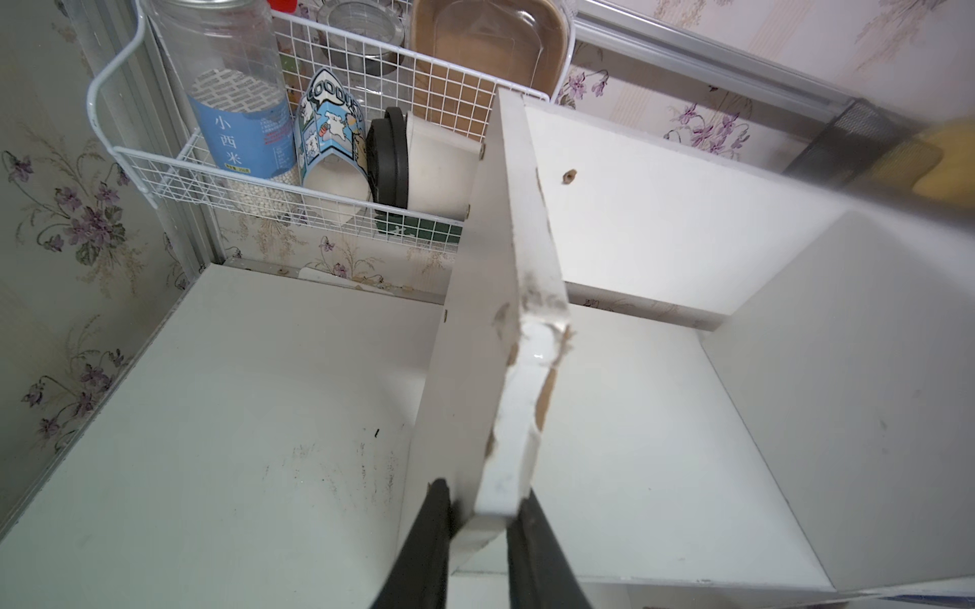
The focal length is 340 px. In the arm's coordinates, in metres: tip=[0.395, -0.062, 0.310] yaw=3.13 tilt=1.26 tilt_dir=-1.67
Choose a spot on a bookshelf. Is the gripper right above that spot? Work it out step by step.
Bookshelf: at (659, 221)
Going straight down, the gripper lands at: (483, 493)
Gap right in the picture ≈ 0.086 m
Gap up in the picture ≈ 0.118 m
Picture right, in the arm's axes = (cos(yaw), sin(yaw)) = (cos(3.13), sin(3.13)) = (-1.000, 0.012)
Picture up, in the arm's axes = (-sin(yaw), cos(yaw)) = (-0.012, -1.000)
Move = gap right × picture right + gap up × picture up = 0.086 × (-1.000, 0.012) + 0.118 × (-0.012, -1.000) = (-0.087, -0.117) m
New position = tip + move = (0.395, -0.062) + (-0.087, -0.117) = (0.308, -0.179) m
Distance to move = √((-0.087)² + (-0.117)²) = 0.146 m
Lined up (within 0.02 m)? 0.146 ≥ 0.02, so no
